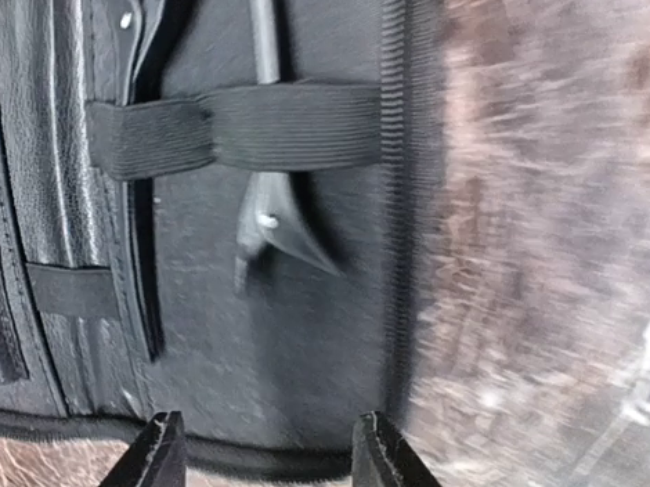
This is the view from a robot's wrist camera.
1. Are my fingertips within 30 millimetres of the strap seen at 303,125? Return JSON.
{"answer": false}
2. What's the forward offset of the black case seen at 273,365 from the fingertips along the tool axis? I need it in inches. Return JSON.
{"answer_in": 1.8}
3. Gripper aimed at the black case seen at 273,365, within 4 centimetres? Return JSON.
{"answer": true}
